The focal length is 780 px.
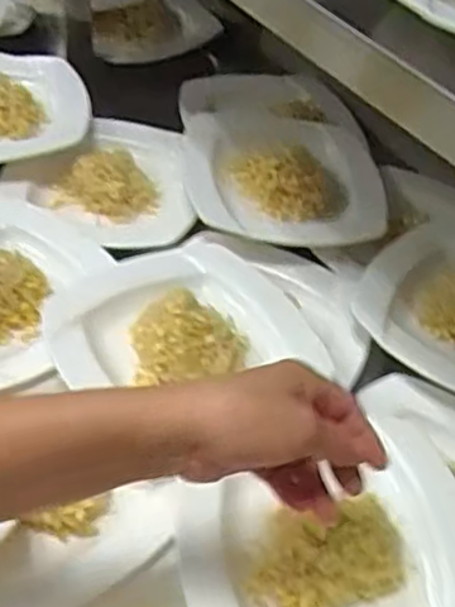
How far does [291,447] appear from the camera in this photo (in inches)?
15.18

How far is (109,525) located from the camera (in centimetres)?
55.5

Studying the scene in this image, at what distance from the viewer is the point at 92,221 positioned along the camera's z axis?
0.770 metres

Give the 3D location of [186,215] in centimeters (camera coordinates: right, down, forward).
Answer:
(-4.1, -8.8, 78.6)

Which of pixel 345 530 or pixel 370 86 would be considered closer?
pixel 345 530

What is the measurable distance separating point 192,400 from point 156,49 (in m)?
0.702

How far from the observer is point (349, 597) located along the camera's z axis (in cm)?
49.1

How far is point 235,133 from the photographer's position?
2.590 ft

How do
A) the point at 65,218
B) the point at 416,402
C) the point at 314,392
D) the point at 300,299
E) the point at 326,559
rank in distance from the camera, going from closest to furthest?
the point at 314,392 < the point at 326,559 < the point at 416,402 < the point at 300,299 < the point at 65,218

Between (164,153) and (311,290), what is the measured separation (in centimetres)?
24.6

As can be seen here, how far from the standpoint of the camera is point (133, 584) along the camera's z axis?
0.514m

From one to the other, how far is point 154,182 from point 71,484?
472 millimetres

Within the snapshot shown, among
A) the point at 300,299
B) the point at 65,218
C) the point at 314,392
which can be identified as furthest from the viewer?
the point at 65,218

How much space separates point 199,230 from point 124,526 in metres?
0.307

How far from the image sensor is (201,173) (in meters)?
0.799

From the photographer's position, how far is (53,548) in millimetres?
534

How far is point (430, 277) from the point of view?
27.59 inches

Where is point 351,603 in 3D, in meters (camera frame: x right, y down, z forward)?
(0.082, 0.197, 0.509)

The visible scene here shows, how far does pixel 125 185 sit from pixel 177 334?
0.777 ft

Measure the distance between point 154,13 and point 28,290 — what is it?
49.9cm

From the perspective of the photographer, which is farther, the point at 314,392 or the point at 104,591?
the point at 104,591

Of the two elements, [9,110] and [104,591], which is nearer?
[104,591]

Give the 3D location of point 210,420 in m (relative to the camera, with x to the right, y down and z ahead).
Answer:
(-0.008, 0.057, 0.377)
